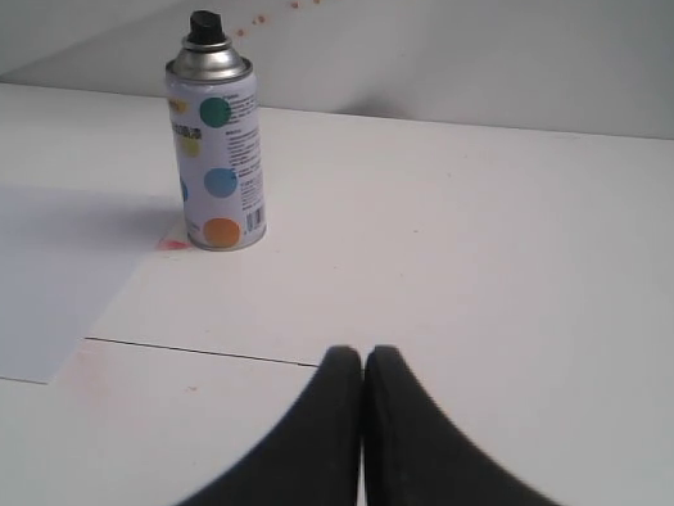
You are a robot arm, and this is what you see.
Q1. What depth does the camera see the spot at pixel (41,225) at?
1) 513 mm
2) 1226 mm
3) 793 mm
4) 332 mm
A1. 1

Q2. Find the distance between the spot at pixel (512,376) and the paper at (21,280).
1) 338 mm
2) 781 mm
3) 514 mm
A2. 1

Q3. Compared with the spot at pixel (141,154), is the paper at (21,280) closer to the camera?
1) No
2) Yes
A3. 2

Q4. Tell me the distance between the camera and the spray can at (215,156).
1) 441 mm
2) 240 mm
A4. 1

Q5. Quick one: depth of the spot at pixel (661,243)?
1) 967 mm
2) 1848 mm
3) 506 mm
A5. 3

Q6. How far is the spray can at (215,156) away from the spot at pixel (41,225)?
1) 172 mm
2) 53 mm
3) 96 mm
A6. 1

